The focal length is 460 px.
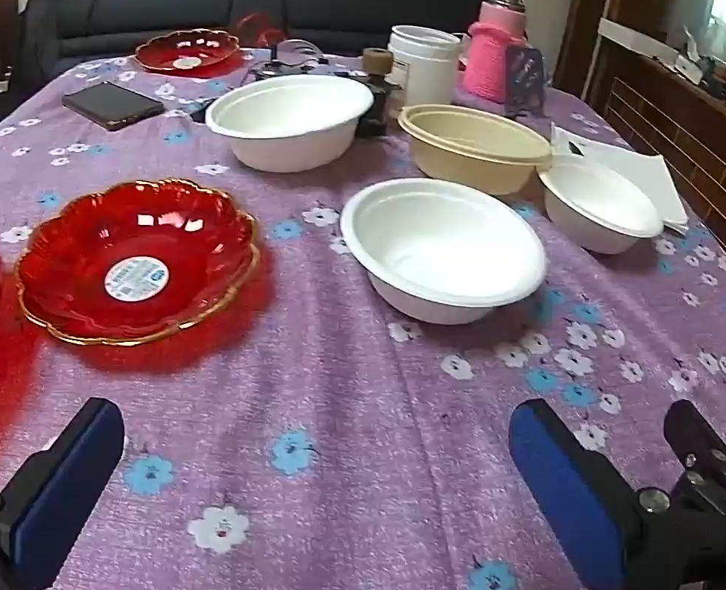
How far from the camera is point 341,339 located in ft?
0.87

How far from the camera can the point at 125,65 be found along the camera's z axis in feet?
1.86

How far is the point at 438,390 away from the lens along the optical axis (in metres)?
0.25

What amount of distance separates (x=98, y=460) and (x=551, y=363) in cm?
26.0

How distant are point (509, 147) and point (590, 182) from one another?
0.09 metres

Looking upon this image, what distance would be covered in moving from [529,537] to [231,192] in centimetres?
32.0

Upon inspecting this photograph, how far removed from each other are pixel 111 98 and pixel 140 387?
17.23 inches

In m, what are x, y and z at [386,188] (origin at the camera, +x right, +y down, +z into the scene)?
(0.017, -0.075, 0.316)

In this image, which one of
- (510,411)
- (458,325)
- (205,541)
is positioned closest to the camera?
(205,541)

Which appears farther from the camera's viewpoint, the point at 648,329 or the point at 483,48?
the point at 483,48

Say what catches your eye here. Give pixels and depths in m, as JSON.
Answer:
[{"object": "purple flowered tablecloth", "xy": [319, 436], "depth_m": 0.217}]

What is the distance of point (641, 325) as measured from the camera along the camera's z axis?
0.30 meters

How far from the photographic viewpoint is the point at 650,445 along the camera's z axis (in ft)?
0.77

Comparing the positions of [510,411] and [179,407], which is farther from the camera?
[510,411]

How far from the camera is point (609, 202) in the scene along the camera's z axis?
0.40 m

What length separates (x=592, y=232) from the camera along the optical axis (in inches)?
13.43

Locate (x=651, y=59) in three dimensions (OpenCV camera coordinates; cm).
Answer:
(87.2, -66.3, 101.6)

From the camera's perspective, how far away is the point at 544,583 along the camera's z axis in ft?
0.57
